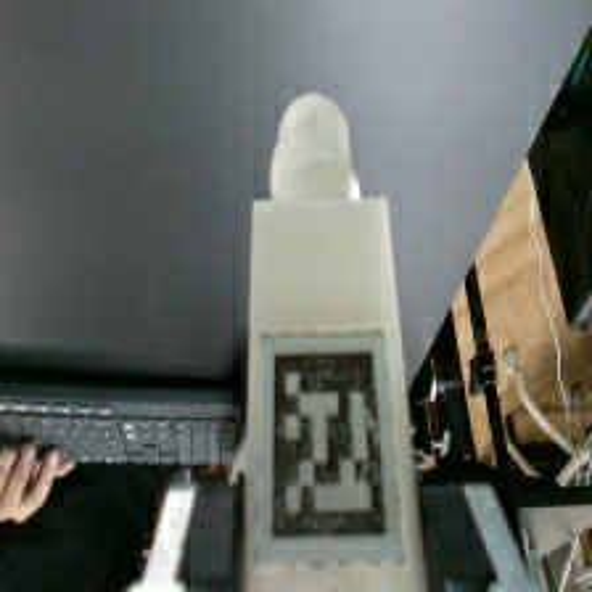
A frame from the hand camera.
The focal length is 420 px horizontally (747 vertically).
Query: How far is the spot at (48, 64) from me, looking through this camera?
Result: 0.260 meters
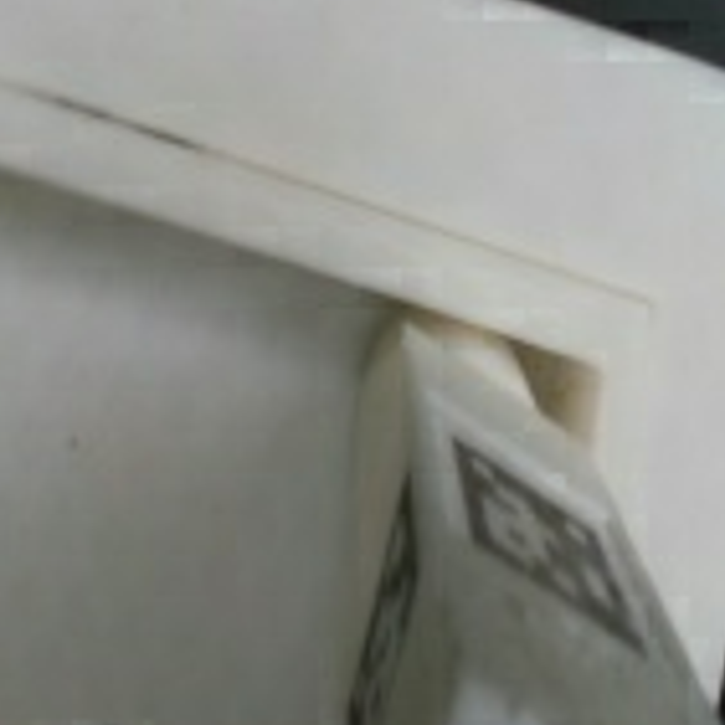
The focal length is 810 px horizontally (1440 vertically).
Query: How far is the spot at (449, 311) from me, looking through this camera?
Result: 0.119 meters
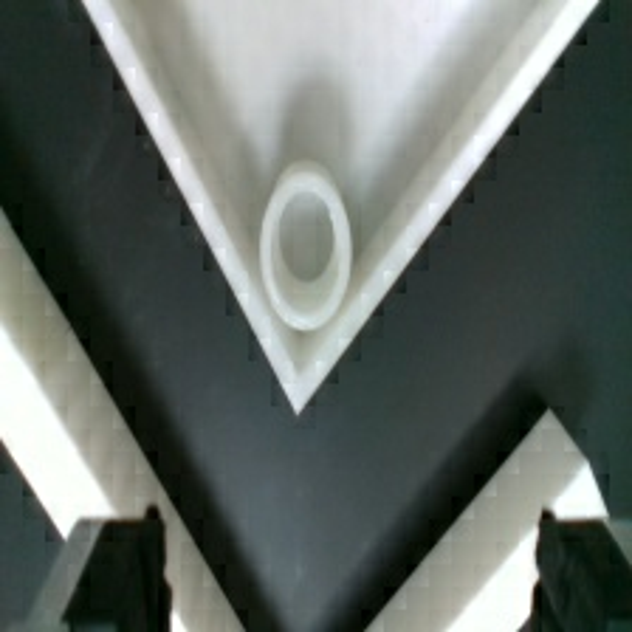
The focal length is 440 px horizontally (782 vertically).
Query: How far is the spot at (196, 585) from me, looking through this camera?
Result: 0.190 meters
